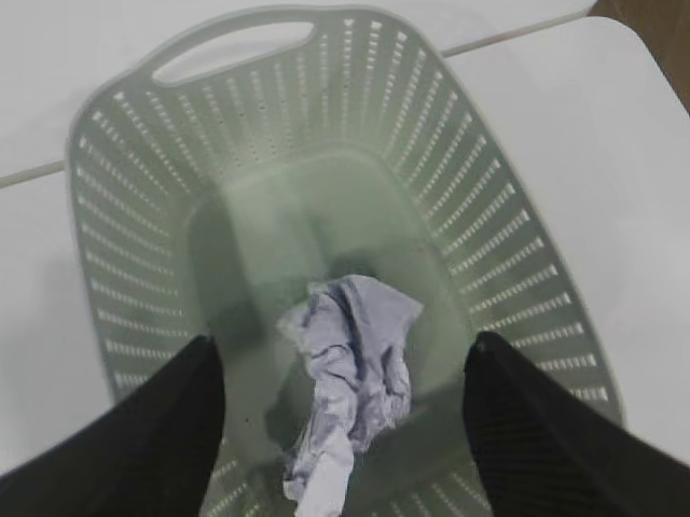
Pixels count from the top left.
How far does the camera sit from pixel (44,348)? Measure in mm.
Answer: 262 millimetres.
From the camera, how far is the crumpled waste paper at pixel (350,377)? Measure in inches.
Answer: About 8.2 inches from the camera.
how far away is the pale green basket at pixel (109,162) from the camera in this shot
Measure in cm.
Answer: That's 21.6 centimetres.
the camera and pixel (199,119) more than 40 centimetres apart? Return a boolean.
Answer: False
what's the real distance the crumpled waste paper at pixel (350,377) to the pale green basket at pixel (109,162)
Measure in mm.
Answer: approx 130 millimetres
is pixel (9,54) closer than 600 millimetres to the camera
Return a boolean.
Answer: True
